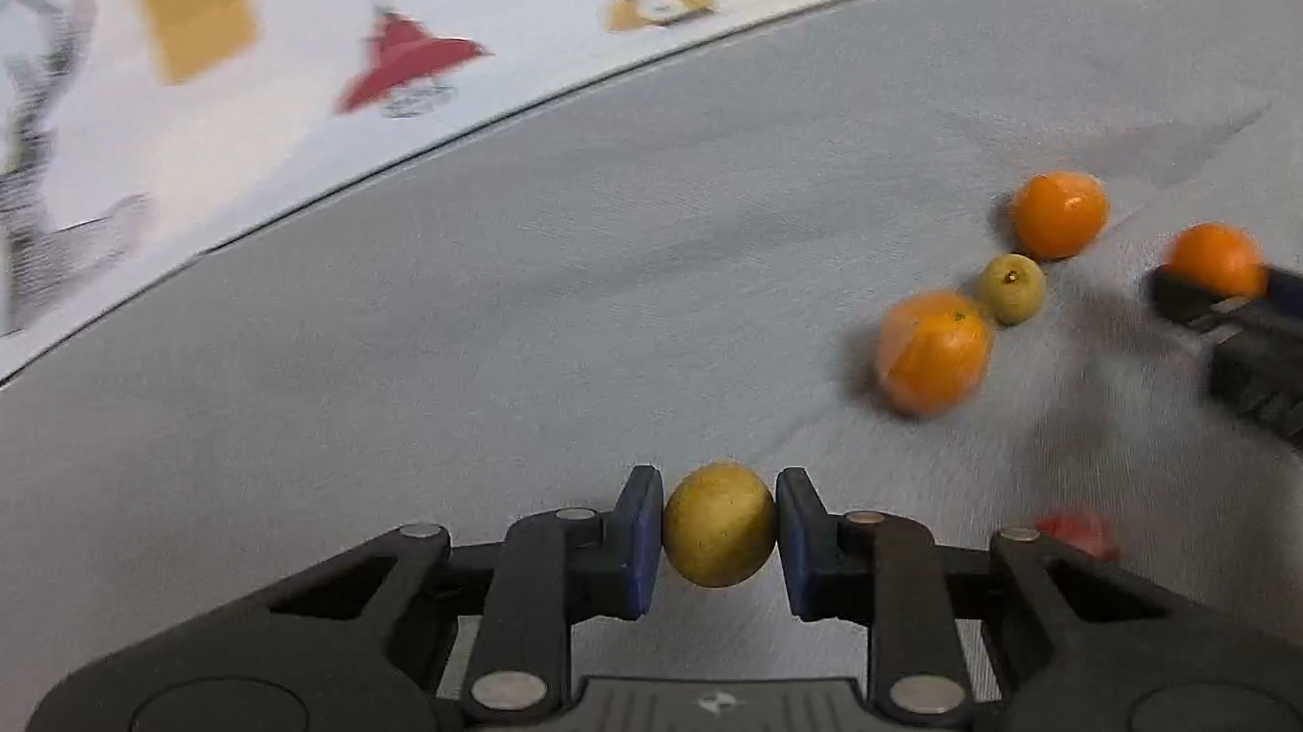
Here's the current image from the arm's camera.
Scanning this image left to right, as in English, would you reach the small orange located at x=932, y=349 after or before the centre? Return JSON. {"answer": "after"}
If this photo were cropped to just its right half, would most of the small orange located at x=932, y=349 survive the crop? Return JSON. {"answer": "yes"}
